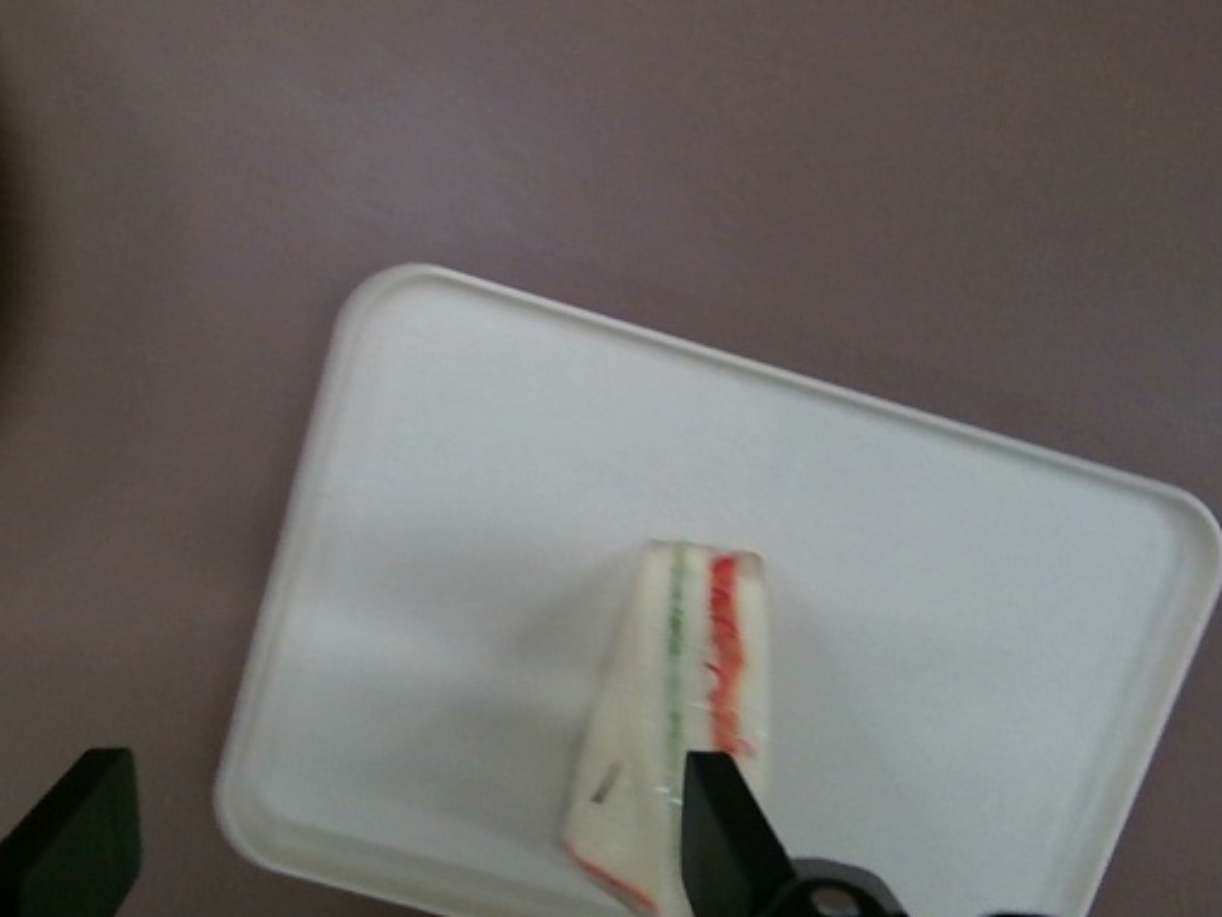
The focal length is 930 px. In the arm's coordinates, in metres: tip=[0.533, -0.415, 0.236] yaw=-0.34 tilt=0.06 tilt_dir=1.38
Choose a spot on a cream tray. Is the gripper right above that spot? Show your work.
Cream tray: at (481, 500)
Going straight down, the gripper lands at: (460, 535)
Error right in the picture ≈ 0.010 m
Error up in the picture ≈ 0.015 m
Picture right, in the arm's axes = (cos(yaw), sin(yaw)) = (cos(-0.34), sin(-0.34)) = (0.943, -0.333)
Picture up, in the arm's axes = (-sin(yaw), cos(yaw)) = (0.333, 0.943)
Move = error right × picture right + error up × picture up = 0.010 × (0.943, -0.333) + 0.015 × (0.333, 0.943) = (0.014, 0.011) m
New position = tip + move = (0.533, -0.415) + (0.014, 0.011) = (0.547, -0.404) m
Length of the move = √(0.014² + 0.011²) = 0.018 m
Lined up (within 0.02 m)? 0.018 < 0.02, so yes
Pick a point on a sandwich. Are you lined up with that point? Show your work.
Sandwich: at (687, 697)
Going straight down, the gripper lands at: (460, 535)
Error right in the picture ≈ 0.086 m
Error up in the picture ≈ -0.053 m
Picture right, in the arm's axes = (cos(yaw), sin(yaw)) = (cos(-0.34), sin(-0.34)) = (0.943, -0.333)
Picture up, in the arm's axes = (-sin(yaw), cos(yaw)) = (0.333, 0.943)
Move = error right × picture right + error up × picture up = 0.086 × (0.943, -0.333) + (-0.053) × (0.333, 0.943) = (0.063, -0.079) m
New position = tip + move = (0.533, -0.415) + (0.063, -0.079) = (0.596, -0.494) m
Length of the move = √(0.063² + (-0.079)²) = 0.101 m
Lined up (within 0.02 m)? 0.101 ≥ 0.02, so no
